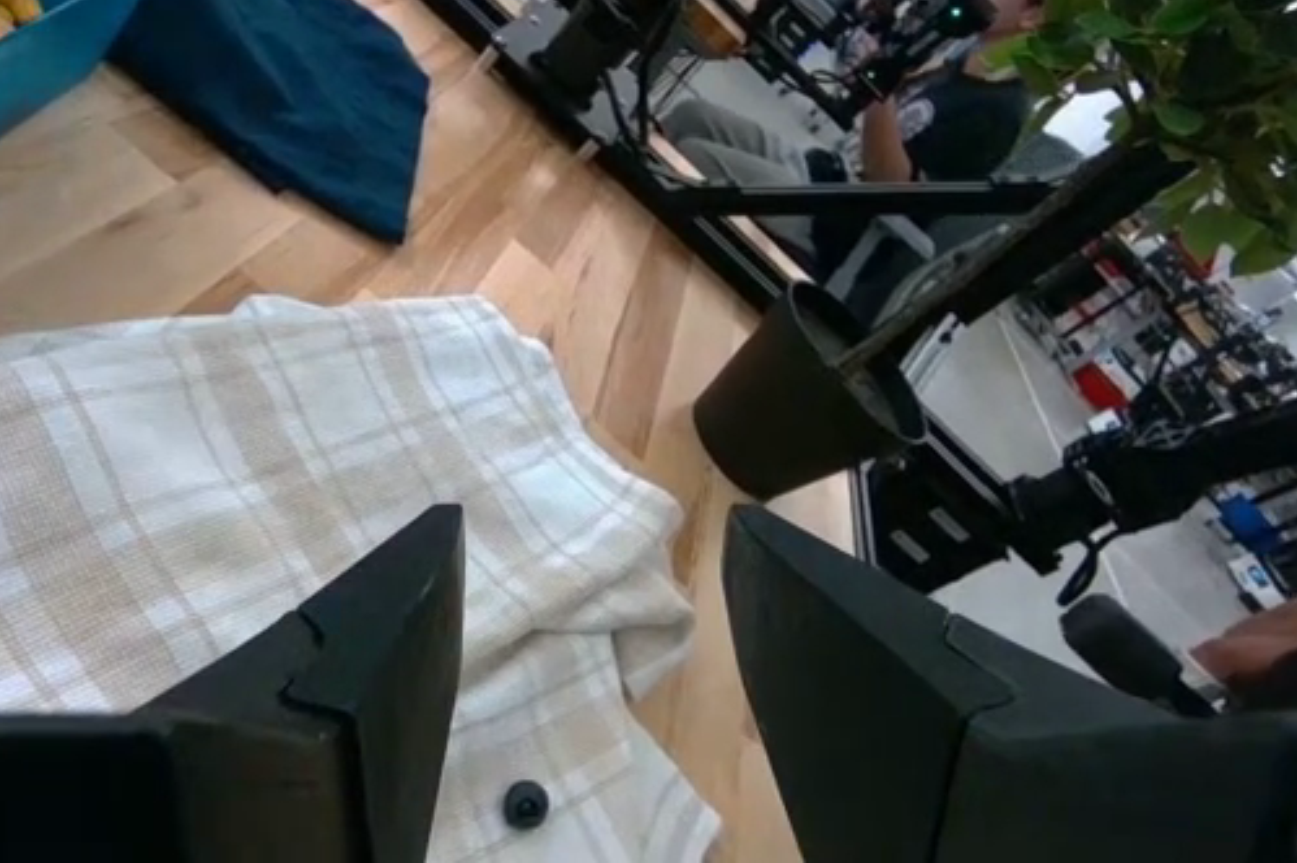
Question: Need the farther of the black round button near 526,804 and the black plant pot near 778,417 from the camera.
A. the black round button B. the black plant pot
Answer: B

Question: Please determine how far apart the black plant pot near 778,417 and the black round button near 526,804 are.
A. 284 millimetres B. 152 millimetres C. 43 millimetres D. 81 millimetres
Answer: A

